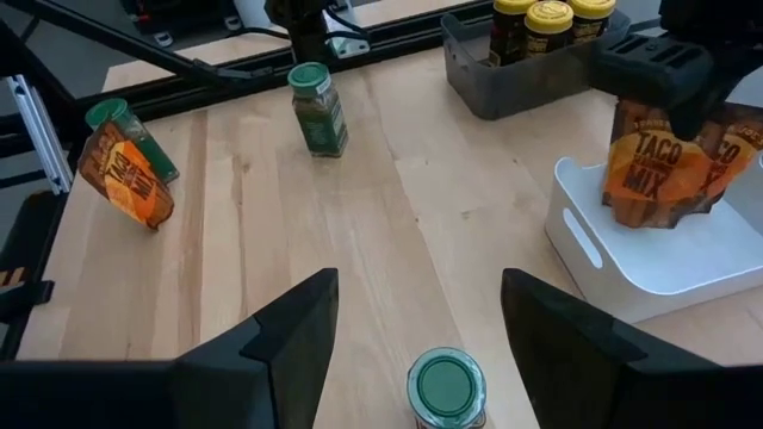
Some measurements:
Would it be false to say the packet at (115, 167) is to the right of the green-lidded jar at (446, 379) from the camera's view? Answer: yes
Which of the two gets the smaller horizontal pixel coordinate, the green-lidded jar at (446, 379) or the packet at (115, 167)? Answer: the packet
If an editor dragged the two together until they overlapped, respecting occlusion by depth, which of the green-lidded jar at (446, 379) or the packet at (115, 167) would stay fully visible? Answer: the green-lidded jar
If both were the same real size, which would look smaller in the photo: the packet at (115, 167) or the green-lidded jar at (446, 379)? Answer: the packet
